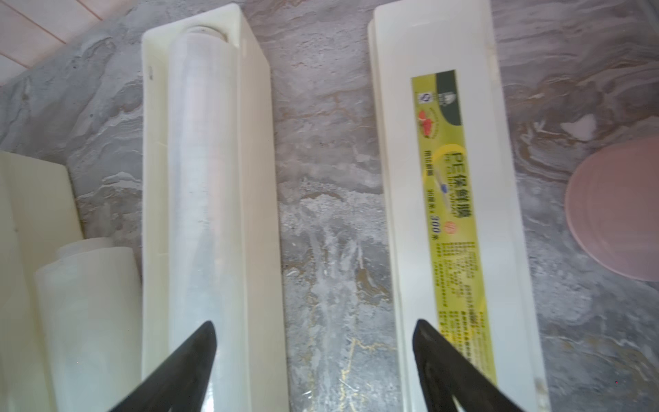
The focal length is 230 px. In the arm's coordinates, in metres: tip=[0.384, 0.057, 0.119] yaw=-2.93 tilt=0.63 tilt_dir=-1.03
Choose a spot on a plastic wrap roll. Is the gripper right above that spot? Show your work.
Plastic wrap roll: pixel (203, 178)
Going straight down, the gripper lands at: (346, 281)
Offset right in the picture ≈ -0.093 m
Offset up in the picture ≈ 0.075 m
Picture right, in the arm's axes = (cos(yaw), sin(yaw)) = (cos(-2.93), sin(-2.93)) = (-0.978, -0.210)
Picture up, in the arm's axes = (-sin(yaw), cos(yaw)) = (0.210, -0.978)
Move = offset right × picture right + offset up × picture up = -0.093 × (-0.978, -0.210) + 0.075 × (0.210, -0.978) = (0.107, -0.054) m
New position = tip + move = (0.384, 0.057) + (0.107, -0.054) = (0.491, 0.003) m
Distance to move = √(0.107² + (-0.054)²) = 0.120 m
Lined up (within 0.02 m)? 0.120 ≥ 0.02, so no
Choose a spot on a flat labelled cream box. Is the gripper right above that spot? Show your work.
Flat labelled cream box: pixel (445, 178)
Going straight down, the gripper lands at: (346, 281)
Offset right in the picture ≈ 0.076 m
Offset up in the picture ≈ 0.078 m
Picture right, in the arm's axes = (cos(yaw), sin(yaw)) = (cos(-2.93), sin(-2.93)) = (-0.978, -0.210)
Picture up, in the arm's axes = (-sin(yaw), cos(yaw)) = (0.210, -0.978)
Move = offset right × picture right + offset up × picture up = 0.076 × (-0.978, -0.210) + 0.078 × (0.210, -0.978) = (-0.058, -0.092) m
New position = tip + move = (0.384, 0.057) + (-0.058, -0.092) = (0.326, -0.035) m
Distance to move = √((-0.058)² + (-0.092)²) = 0.109 m
Lined up (within 0.02 m)? 0.109 ≥ 0.02, so no
